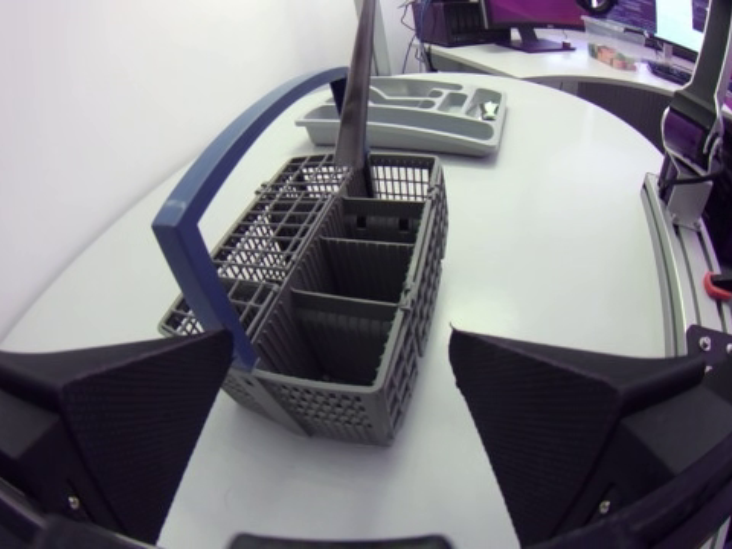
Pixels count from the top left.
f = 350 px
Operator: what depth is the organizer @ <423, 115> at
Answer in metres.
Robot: Roughly 0.550 metres from the viewpoint.
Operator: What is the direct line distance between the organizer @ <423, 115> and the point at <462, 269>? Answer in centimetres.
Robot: Somewhere around 33.4 centimetres.
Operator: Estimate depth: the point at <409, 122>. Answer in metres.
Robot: Its depth is about 0.571 metres.
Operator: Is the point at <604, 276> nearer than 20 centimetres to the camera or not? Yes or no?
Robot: no
